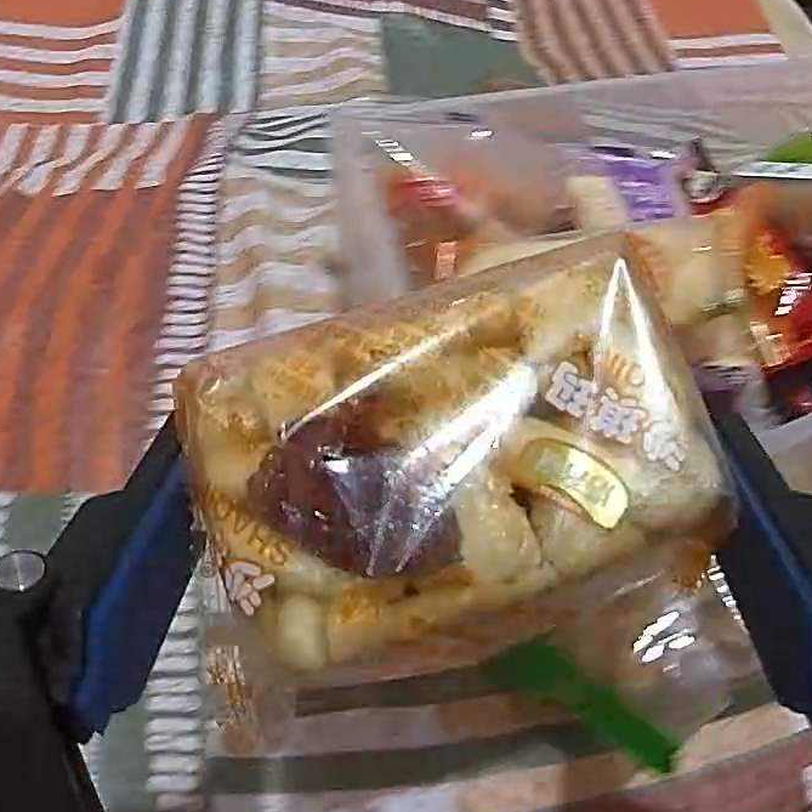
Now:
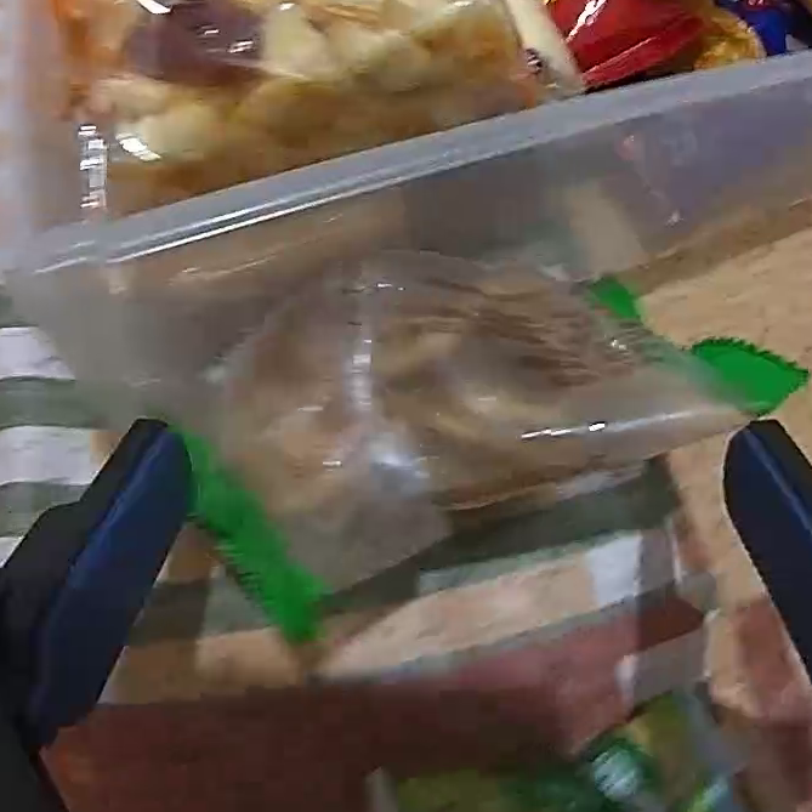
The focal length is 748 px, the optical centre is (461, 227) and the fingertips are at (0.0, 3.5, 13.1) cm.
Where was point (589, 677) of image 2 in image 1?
[782, 782]
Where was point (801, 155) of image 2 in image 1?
out of view
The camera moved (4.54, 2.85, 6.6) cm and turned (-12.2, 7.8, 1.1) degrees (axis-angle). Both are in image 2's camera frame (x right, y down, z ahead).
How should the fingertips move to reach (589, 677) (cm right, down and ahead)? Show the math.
Match in image 1: (782, 782)
Lens distortion: too large to triangulate
Estimated depth: about 12.7 cm
Right of the camera: about 2.5 cm
Down from the camera: about 8.9 cm
From the fingertips = (right, down, depth) - fingertips = (2.5, 8.9, 12.7) - (0.0, 3.5, 13.1) = (2.5, 5.4, -0.4) cm
Between the fingers? no
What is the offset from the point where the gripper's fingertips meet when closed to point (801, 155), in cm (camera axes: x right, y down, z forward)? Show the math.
Match in image 1: out of view, so can't triangulate
Estimated depth: about 17.8 cm
Right of the camera: about 8.8 cm
Down from the camera: about -1.8 cm
From the fingertips = (right, down, depth) - fingertips = (8.8, -1.8, 17.8) - (0.0, 3.5, 13.1) = (8.8, -5.3, 4.7) cm
Between the fingers? no
